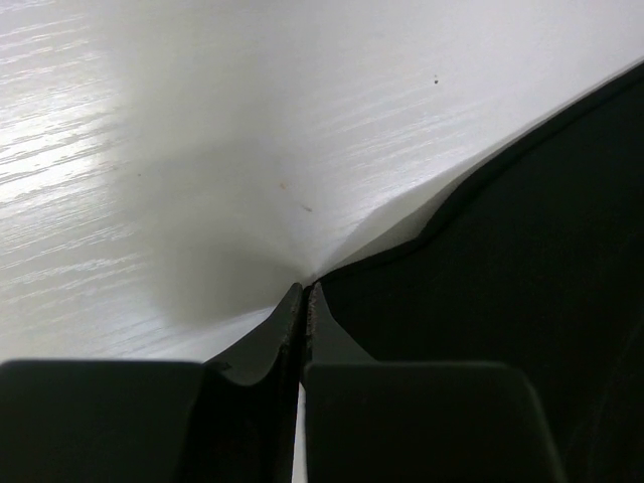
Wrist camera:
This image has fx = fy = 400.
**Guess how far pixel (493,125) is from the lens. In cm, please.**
15.5 centimeters

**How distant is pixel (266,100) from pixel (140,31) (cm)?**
3.8 centimeters

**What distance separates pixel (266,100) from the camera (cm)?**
12.3 centimeters

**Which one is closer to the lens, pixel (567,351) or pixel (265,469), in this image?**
pixel (265,469)

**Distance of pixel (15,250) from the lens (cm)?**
11.5 centimeters

